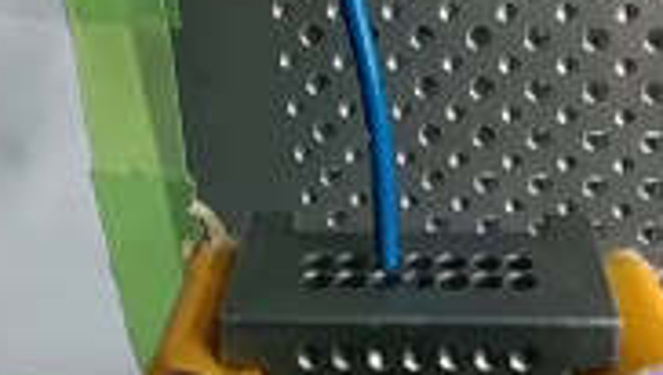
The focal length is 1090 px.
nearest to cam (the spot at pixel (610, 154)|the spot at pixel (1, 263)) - the spot at pixel (610, 154)
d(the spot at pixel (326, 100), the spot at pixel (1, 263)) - 180 mm
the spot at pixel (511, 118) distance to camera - 389 mm
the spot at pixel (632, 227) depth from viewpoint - 401 mm
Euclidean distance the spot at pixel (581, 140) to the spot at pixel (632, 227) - 42 mm
